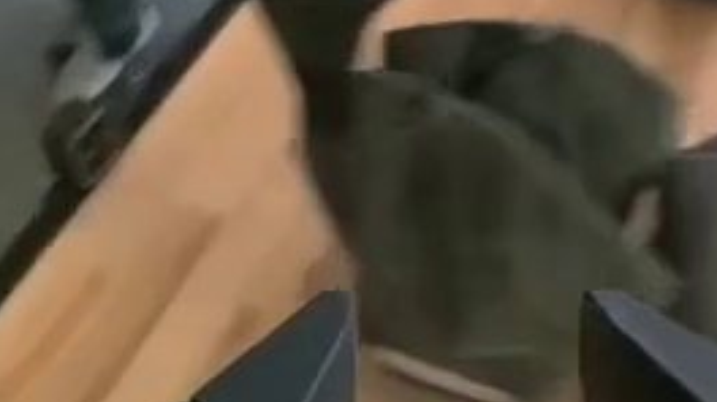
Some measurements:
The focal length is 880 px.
Check if pixel (362, 234) is closer to camera than pixel (376, 378). -> Yes.
Range to pixel (272, 104)? Reply in plain English. -> Somewhere near 68.3 cm.
Now find how far pixel (517, 215) is from pixel (376, 378). Reply in plain English. -> About 19.8 cm apart.
Which is closer: pixel (517, 215), pixel (685, 308)? Reply in plain English. -> Pixel (517, 215), it seems.
What's the camera depth reading for pixel (460, 370)? Reply in plain English. -> Its depth is about 41.9 cm.
I'd like the distance from the camera to pixel (593, 264). Reply in plain English. -> That's 38.2 cm.
